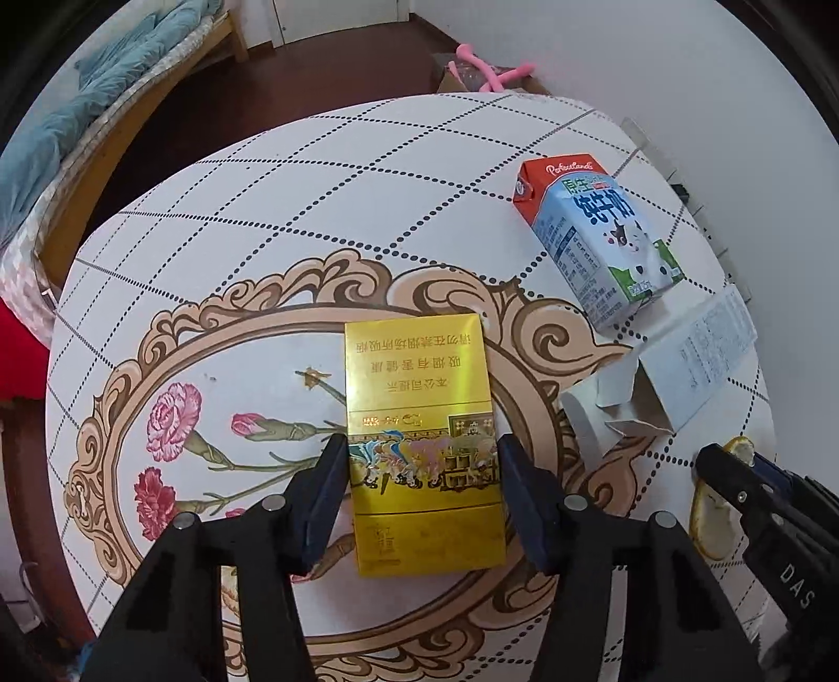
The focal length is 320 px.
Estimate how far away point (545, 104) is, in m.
0.197
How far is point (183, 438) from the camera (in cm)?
12.2
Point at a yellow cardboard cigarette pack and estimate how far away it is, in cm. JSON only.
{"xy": [423, 458], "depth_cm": 10.8}
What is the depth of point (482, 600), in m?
0.103
